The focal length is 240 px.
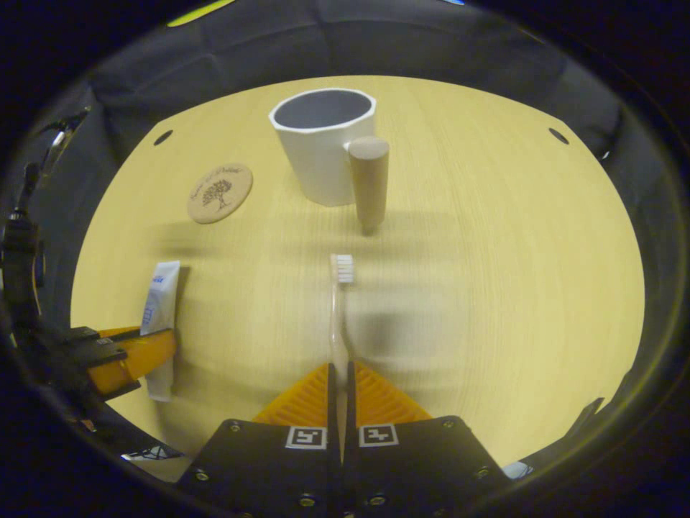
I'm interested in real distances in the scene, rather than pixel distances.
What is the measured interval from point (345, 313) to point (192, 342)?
0.506ft

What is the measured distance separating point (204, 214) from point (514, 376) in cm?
37.0

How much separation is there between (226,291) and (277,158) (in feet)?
0.603

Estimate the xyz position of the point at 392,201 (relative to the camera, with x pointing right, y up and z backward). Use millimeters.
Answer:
(47, 65, -224)

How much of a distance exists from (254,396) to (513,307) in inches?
9.84

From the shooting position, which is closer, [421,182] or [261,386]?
[261,386]

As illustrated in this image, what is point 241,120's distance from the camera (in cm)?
31.5

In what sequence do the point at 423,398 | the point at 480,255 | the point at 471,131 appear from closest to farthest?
1. the point at 423,398
2. the point at 480,255
3. the point at 471,131

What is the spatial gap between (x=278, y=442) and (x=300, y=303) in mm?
138

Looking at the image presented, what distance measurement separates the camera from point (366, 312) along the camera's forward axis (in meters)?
0.183

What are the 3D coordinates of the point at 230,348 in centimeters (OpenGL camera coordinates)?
(-10.2, -8.8, -17.9)

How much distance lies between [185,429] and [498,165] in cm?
52.7

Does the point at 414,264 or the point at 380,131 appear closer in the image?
the point at 414,264

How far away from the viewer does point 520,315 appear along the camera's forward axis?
0.554 ft

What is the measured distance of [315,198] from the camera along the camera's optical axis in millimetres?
217

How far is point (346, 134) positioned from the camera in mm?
134

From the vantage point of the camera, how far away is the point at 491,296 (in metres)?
0.179

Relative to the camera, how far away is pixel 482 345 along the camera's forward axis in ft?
0.536

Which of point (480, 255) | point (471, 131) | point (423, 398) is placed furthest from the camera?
point (471, 131)

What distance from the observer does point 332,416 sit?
0.268ft

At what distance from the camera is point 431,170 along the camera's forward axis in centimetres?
23.6

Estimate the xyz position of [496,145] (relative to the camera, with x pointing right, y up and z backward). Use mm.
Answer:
(221, 194, -257)

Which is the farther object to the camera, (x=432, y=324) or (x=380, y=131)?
(x=380, y=131)
